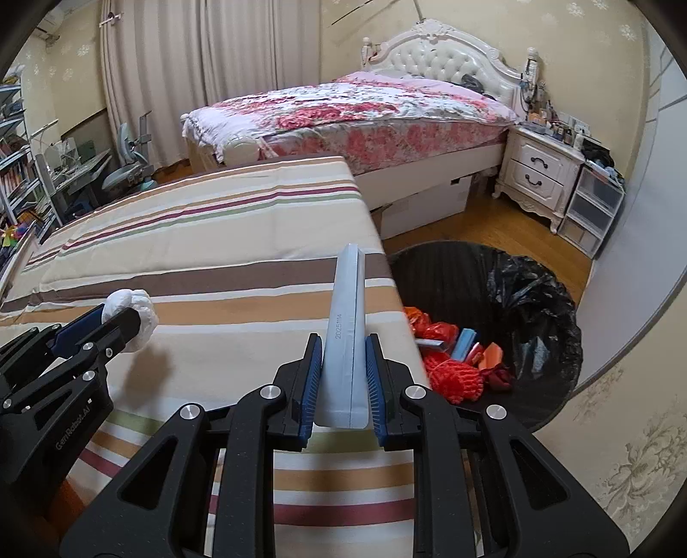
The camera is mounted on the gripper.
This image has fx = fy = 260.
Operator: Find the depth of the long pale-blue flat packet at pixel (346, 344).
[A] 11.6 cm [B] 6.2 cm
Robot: A
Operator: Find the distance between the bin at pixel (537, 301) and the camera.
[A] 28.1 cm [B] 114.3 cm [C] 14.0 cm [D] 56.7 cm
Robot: A
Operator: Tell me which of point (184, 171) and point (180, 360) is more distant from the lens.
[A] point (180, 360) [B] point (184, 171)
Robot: B
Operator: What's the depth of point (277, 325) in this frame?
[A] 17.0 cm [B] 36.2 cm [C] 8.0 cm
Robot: A
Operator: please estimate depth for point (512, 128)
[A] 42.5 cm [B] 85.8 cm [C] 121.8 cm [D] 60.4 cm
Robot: C
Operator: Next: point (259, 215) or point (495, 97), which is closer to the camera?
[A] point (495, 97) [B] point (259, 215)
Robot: B
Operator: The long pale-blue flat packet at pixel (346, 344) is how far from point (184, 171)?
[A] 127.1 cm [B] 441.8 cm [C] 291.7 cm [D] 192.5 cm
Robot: C
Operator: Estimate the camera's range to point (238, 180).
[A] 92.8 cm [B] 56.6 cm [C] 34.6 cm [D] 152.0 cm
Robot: C
